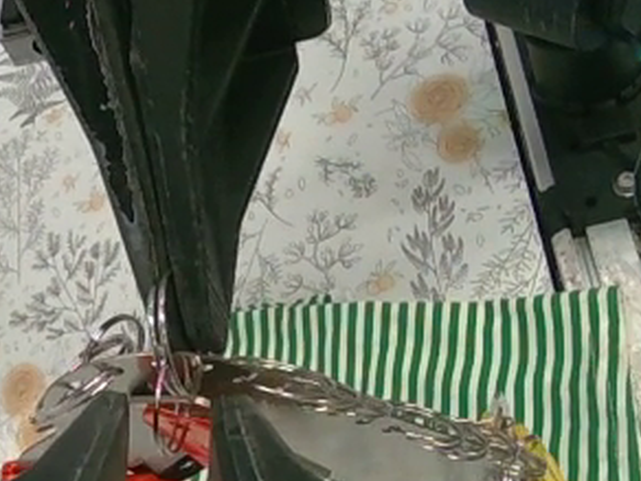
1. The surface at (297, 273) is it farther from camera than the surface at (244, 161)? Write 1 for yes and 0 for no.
1
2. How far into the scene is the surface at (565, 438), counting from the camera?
45.3 cm
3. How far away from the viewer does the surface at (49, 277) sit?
63.8 cm
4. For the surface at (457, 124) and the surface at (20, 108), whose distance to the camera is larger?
The surface at (20, 108)
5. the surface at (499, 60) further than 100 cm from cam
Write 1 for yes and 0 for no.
0
